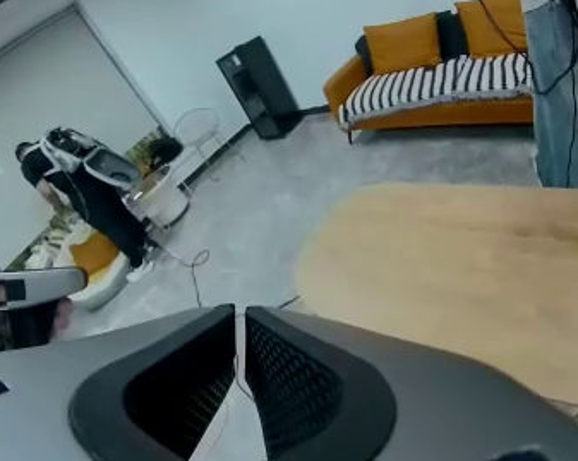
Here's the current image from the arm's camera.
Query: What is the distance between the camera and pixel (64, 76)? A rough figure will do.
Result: 6 feet
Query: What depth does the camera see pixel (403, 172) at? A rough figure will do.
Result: 5 feet
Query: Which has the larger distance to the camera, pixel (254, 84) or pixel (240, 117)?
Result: Pixel (240, 117)
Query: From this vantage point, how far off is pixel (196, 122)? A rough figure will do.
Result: 9 feet
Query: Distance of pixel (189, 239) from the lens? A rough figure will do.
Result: 7 feet
